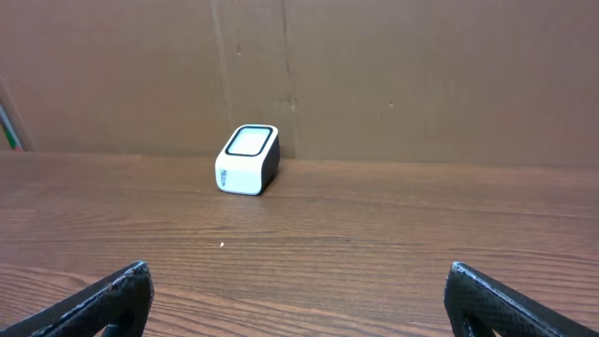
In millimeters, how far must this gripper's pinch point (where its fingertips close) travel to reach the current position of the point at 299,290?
258

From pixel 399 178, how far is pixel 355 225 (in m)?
0.166

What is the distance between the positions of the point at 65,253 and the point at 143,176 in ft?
0.788

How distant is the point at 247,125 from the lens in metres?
0.593

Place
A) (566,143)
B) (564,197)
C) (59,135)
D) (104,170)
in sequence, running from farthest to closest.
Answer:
(59,135) > (104,170) > (566,143) > (564,197)

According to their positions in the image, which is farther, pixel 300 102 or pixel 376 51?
pixel 300 102

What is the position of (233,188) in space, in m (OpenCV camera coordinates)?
(-0.111, 0.038, 0.536)

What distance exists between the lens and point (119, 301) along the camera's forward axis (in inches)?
3.10

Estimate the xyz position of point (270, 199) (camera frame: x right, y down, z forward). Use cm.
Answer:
(-4.5, 5.5, 51.1)

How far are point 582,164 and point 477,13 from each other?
331 mm

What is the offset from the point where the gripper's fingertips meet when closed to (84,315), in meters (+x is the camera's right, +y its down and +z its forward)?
(-0.047, -0.002, -0.028)

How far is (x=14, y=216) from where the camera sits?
0.519m

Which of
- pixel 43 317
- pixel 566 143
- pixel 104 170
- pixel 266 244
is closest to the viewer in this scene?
pixel 43 317

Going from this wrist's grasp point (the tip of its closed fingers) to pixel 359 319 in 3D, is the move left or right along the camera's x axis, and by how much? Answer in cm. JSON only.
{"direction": "right", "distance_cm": 6.2}

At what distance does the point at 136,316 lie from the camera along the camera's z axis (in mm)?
86

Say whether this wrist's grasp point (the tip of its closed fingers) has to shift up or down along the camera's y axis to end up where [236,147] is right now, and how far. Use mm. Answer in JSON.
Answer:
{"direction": "up", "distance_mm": 71}

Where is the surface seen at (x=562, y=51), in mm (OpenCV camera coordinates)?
(423, -184, 477)

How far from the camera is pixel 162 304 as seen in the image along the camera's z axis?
327mm

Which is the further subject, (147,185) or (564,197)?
(147,185)

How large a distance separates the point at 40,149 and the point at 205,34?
651mm

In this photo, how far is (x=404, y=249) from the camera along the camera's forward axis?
378 mm

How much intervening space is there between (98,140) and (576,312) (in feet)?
3.148

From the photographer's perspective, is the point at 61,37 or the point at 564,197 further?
the point at 61,37

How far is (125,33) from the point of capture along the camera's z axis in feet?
2.135

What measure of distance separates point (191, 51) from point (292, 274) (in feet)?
1.666

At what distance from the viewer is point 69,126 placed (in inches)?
31.58

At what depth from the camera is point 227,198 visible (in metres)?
0.524
